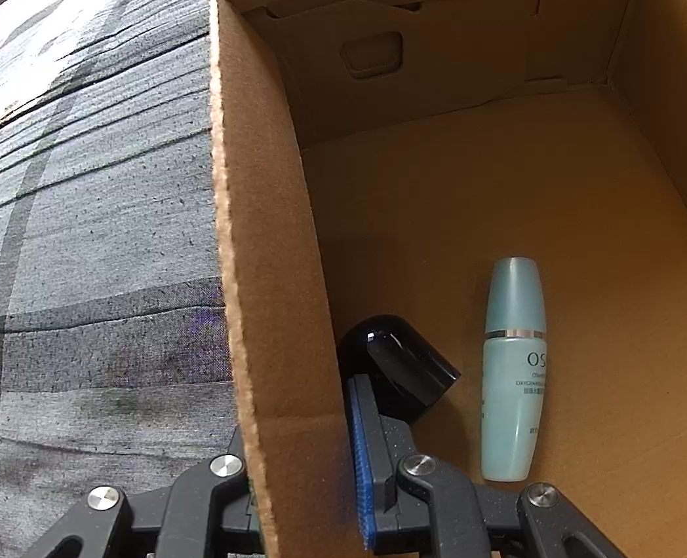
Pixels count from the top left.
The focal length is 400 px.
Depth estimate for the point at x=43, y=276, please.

21.3 cm

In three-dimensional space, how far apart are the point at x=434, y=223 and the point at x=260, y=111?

10.4 cm

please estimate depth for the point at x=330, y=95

18.6 cm

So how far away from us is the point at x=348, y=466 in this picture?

9.0 cm

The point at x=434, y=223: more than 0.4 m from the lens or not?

no

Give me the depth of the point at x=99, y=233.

22.0 cm

